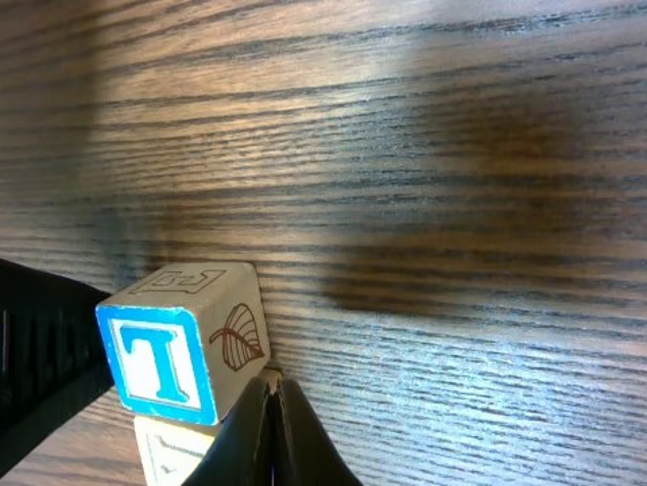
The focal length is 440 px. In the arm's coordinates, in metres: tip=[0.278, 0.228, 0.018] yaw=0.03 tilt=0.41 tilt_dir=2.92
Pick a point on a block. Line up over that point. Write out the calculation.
Block: at (181, 323)
Where the gripper would land: (312, 337)
Offset right in the image ≈ -0.021 m
Offset up in the image ≈ 0.016 m
Image right, in the arm's axes = (cos(yaw), sin(yaw)) = (cos(0.03), sin(0.03)) = (1.000, 0.030)
Image up, in the arm's axes = (-sin(yaw), cos(yaw)) = (-0.030, 1.000)
Move = offset right × image right + offset up × image up = -0.021 × (1.000, 0.030) + 0.016 × (-0.030, 1.000) = (-0.021, 0.015) m
New position = tip + move = (0.278, 0.228) + (-0.021, 0.015) = (0.257, 0.243) m
Length of the move = √((-0.021)² + 0.015²) = 0.026 m
Already lined up (within 0.02 m)? 0.026 ≥ 0.02, so no
